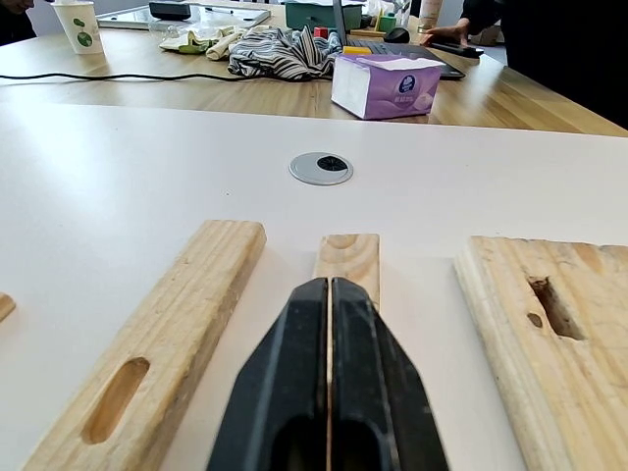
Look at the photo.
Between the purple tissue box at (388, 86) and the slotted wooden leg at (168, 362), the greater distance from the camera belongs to the purple tissue box.
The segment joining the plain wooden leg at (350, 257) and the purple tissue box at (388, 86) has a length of 355 mm.
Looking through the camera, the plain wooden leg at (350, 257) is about 147 mm away.
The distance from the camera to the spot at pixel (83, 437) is 98 mm.
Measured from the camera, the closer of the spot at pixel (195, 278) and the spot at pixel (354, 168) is the spot at pixel (195, 278).
